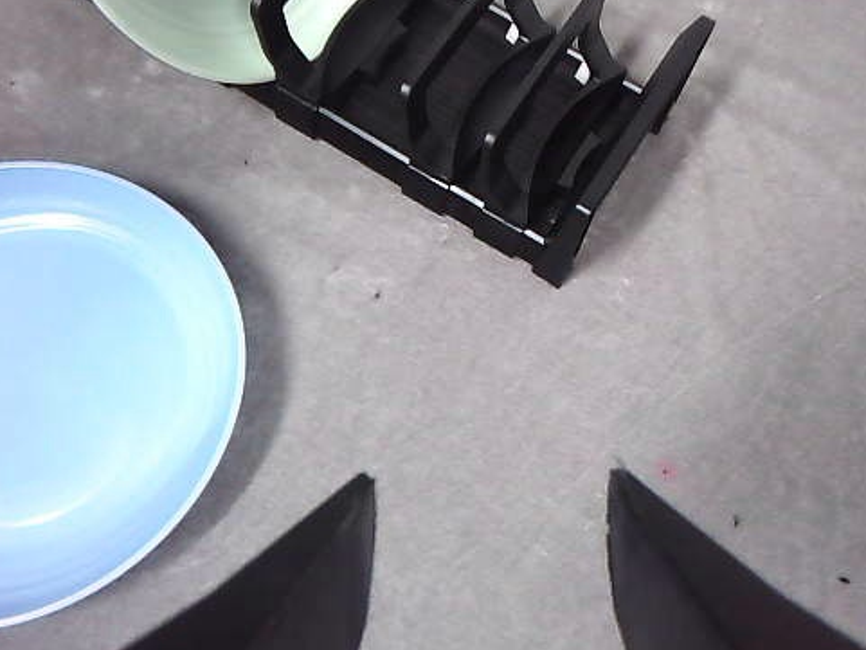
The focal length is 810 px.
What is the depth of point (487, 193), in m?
0.380
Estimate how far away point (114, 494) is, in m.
0.341
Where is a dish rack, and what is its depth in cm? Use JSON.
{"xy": [505, 119], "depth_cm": 34.5}
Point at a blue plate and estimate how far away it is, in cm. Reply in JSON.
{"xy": [72, 362], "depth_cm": 36.0}
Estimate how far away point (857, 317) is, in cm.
40.7
